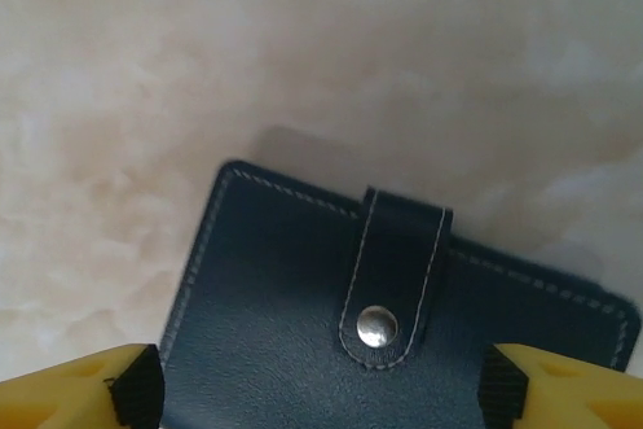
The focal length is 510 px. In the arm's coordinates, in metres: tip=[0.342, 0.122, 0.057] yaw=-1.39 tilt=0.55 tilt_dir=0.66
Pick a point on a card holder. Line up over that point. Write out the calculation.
Card holder: pixel (295, 288)
Going straight down, the gripper lands at: (357, 326)
Offset right in the image ≈ -0.016 m
Offset up in the image ≈ 0.008 m
Image right, in the arm's axes = (cos(yaw), sin(yaw)) = (cos(-1.39), sin(-1.39)) = (0.180, -0.984)
Image up, in the arm's axes = (-sin(yaw), cos(yaw)) = (0.984, 0.180)
Move = offset right * image right + offset up * image up = -0.016 * (0.180, -0.984) + 0.008 * (0.984, 0.180) = (0.005, 0.017) m
New position = tip + move = (0.342, 0.122) + (0.005, 0.017) = (0.347, 0.139) m
Distance to move = sqrt(0.005^2 + 0.017^2) = 0.018 m
Lined up to begin with (within 0.02 m)? 0.018 < 0.02, so yes
